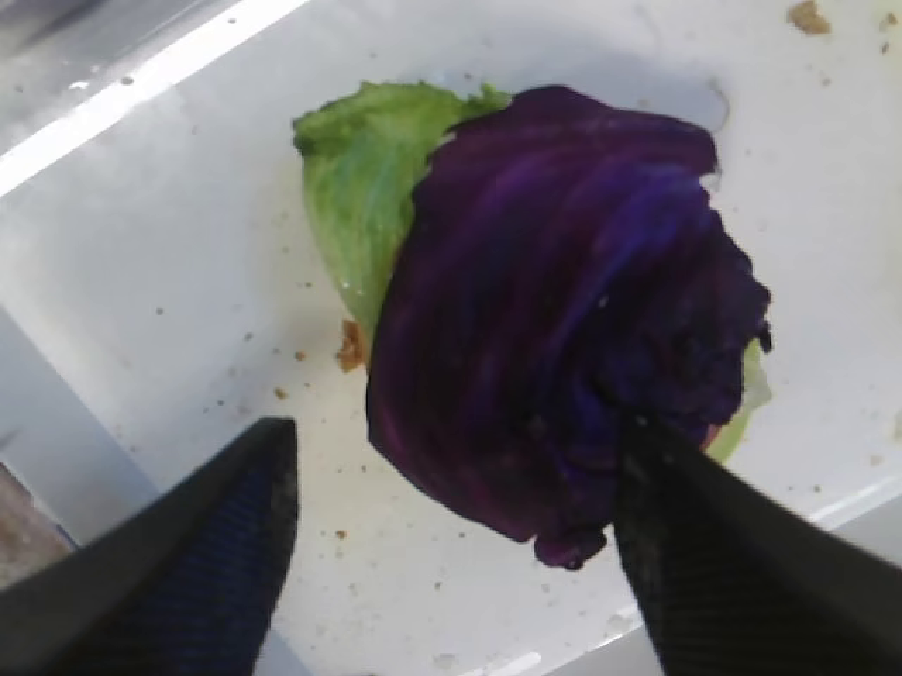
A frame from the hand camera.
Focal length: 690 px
left or right to line up w/ the purple cabbage? Format: JSON
Answer: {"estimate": "right"}
Along the approach axis only, how far from the fingertips to the purple cabbage in mm? A rough figure will do. Format: JSON
Answer: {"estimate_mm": 16}
How much up-down offset separates the purple cabbage from the TCP's approach line in the tool frame in mm? A rough figure will do. Format: JSON Use signs: + is up.
Answer: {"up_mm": 21}
